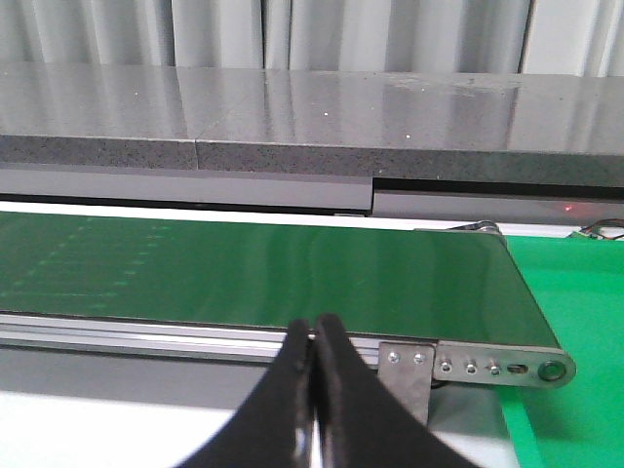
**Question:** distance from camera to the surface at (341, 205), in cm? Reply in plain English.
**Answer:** The distance between the lens and the surface at (341, 205) is 63.5 centimeters.

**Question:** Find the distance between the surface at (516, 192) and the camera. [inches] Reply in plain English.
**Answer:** In this image, the depth of the surface at (516, 192) is roughly 24.0 inches.

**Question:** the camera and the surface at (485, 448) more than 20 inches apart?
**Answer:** No

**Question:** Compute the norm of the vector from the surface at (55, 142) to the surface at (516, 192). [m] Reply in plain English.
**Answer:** Straight-line distance, the surface at (55, 142) to the surface at (516, 192): 0.589 meters.

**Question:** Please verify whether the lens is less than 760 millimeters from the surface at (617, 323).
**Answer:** Yes

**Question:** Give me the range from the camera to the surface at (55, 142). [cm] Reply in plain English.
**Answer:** In this image, the depth of the surface at (55, 142) is roughly 61.9 centimeters.

